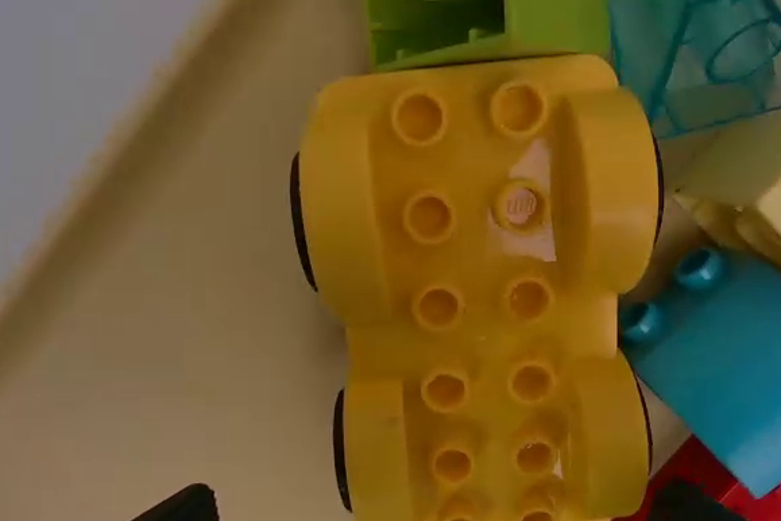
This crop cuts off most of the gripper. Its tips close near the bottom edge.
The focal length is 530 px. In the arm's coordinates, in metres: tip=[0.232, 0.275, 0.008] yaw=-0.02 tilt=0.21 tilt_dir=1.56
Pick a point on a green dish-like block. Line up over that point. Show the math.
Green dish-like block: pixel (418, 29)
Going straight down, the gripper lands at: (435, 512)
Error right in the image ≈ -0.003 m
Error up in the image ≈ 0.083 m
Image right, in the arm's axes = (cos(yaw), sin(yaw)) = (cos(-0.02), sin(-0.02)) = (1.000, -0.020)
Image up, in the arm's axes = (-sin(yaw), cos(yaw)) = (0.020, 1.000)
Move = error right * image right + error up * image up = -0.003 * (1.000, -0.020) + 0.083 * (0.020, 1.000) = (-0.001, 0.083) m
Goal = tip + move = (0.232, 0.275) + (-0.001, 0.083) = (0.231, 0.358) m
Distance to move = sqrt((-0.001)^2 + 0.083^2) = 0.083 m
Lined up to begin with (within 0.02 m)? 0.083 >= 0.02, so no
